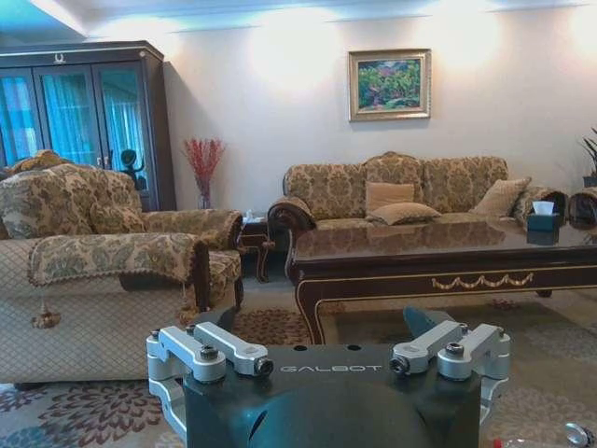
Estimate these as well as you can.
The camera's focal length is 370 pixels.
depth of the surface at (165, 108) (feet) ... 11.7
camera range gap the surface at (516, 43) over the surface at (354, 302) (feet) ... 3.3
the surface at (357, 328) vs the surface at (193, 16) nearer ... surface at (357, 328)
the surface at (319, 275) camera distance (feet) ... 5.4
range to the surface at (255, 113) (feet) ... 11.9
